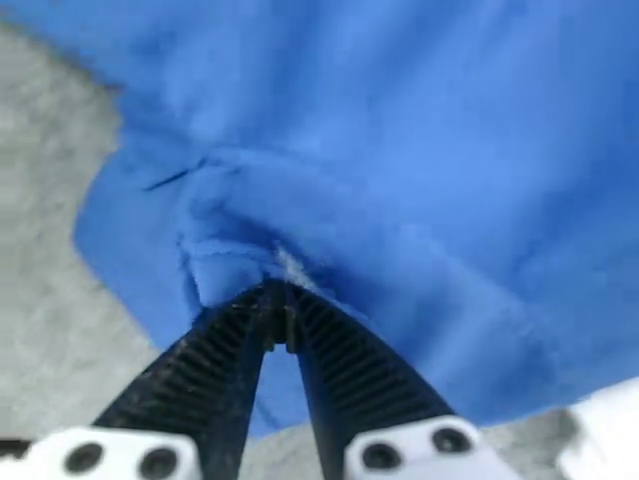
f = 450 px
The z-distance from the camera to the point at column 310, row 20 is 0.101 m.
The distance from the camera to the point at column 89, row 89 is 0.116 m.
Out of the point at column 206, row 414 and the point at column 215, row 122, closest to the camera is the point at column 206, row 414.
